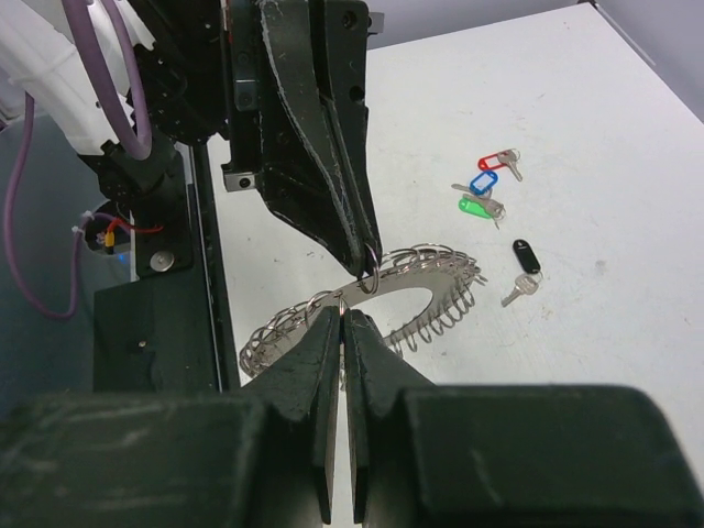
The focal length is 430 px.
Who's closer to the camera, the point at (x=640, y=26) or the point at (x=639, y=195)? -> Should be the point at (x=639, y=195).
Who's closer to the camera, the point at (x=267, y=140) or the point at (x=550, y=289)? -> Should be the point at (x=267, y=140).
Who's closer to the camera, the point at (x=583, y=176) or the point at (x=161, y=354)? -> Should be the point at (x=161, y=354).
What depth does the camera see the point at (x=546, y=314) at? [inches] -> I'd estimate 19.2 in.
